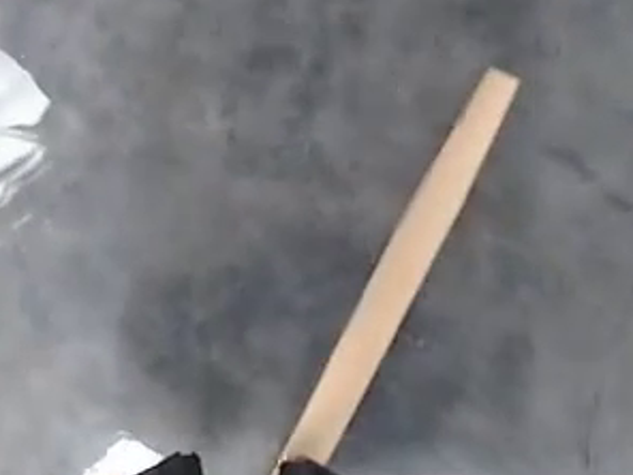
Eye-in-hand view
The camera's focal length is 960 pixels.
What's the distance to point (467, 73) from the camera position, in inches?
~4.7 inches
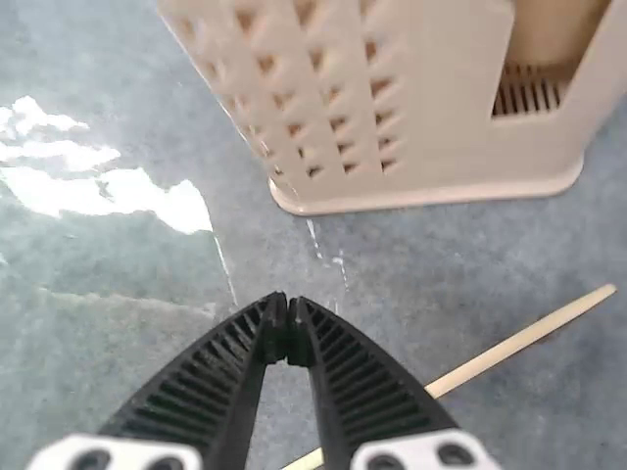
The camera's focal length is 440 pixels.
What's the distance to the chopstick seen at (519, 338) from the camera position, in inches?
~7.1 inches
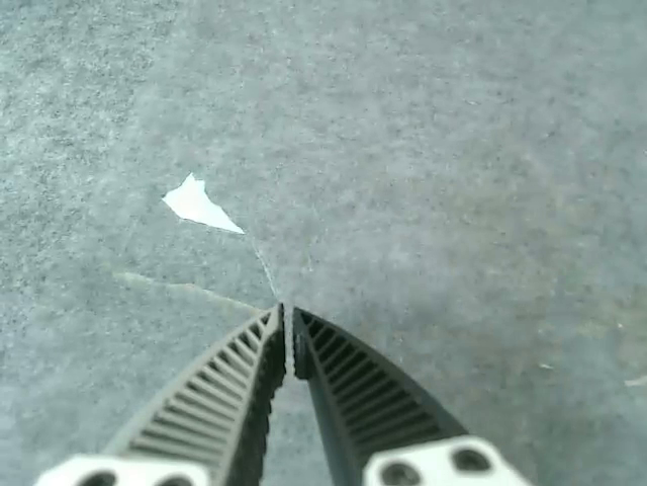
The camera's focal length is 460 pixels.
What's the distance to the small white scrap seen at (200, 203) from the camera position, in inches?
~8.1 inches
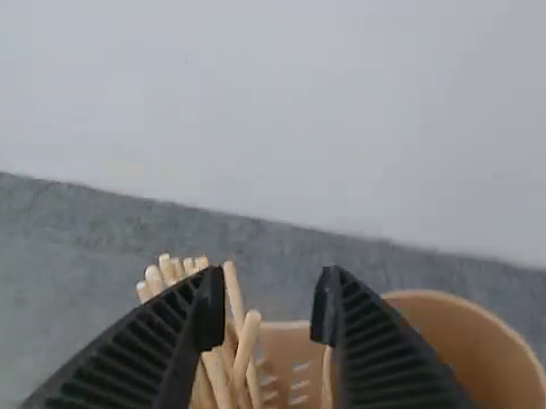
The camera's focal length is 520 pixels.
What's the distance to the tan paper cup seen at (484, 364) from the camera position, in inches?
~8.4 inches
